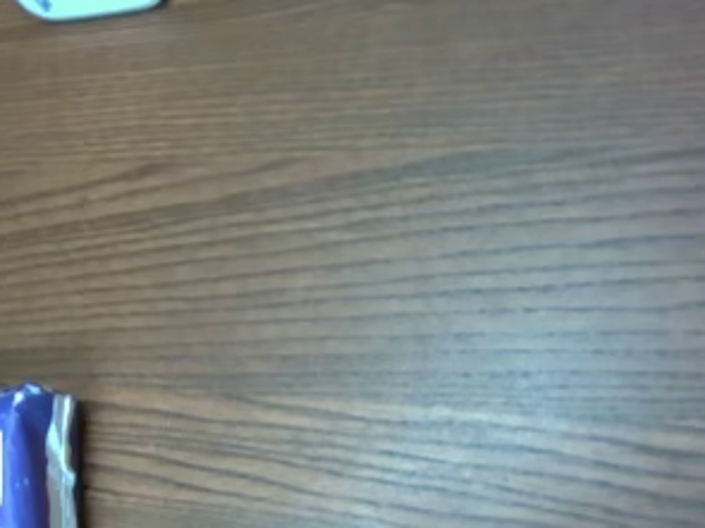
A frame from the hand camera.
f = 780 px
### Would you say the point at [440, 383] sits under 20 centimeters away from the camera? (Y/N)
N

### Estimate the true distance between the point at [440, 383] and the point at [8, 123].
approx. 28.6 centimeters

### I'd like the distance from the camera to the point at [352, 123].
approx. 39.4 centimeters

